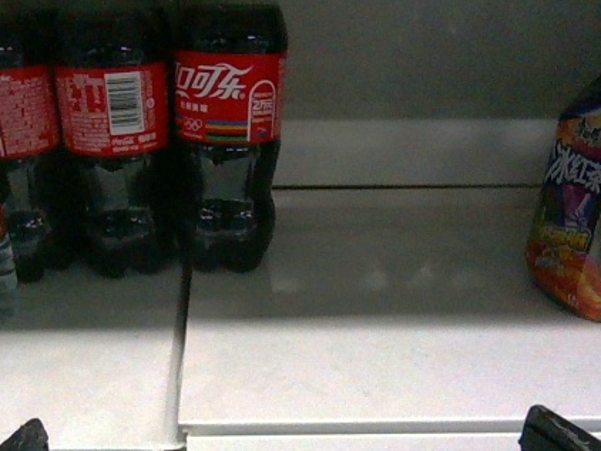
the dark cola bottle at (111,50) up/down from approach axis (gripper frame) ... up 3.0 cm
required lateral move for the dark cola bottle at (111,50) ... left
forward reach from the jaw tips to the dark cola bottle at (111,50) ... 32.1 cm
